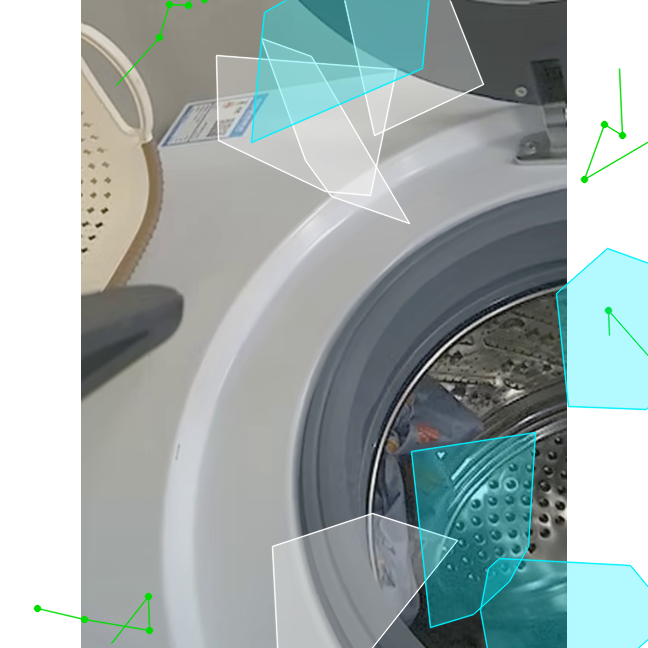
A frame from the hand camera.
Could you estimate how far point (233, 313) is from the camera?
515 millimetres
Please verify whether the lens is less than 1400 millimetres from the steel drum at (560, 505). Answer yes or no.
Yes
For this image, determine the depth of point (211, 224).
588 millimetres
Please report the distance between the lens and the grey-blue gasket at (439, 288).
498 millimetres
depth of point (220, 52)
795 millimetres
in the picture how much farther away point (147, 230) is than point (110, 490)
88 millimetres
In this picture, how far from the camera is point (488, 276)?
510 millimetres
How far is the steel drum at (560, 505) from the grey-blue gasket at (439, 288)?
317 millimetres
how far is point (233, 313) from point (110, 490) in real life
131 millimetres
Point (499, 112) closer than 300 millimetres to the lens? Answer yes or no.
No
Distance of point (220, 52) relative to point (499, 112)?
399 millimetres
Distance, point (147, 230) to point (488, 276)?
252 millimetres
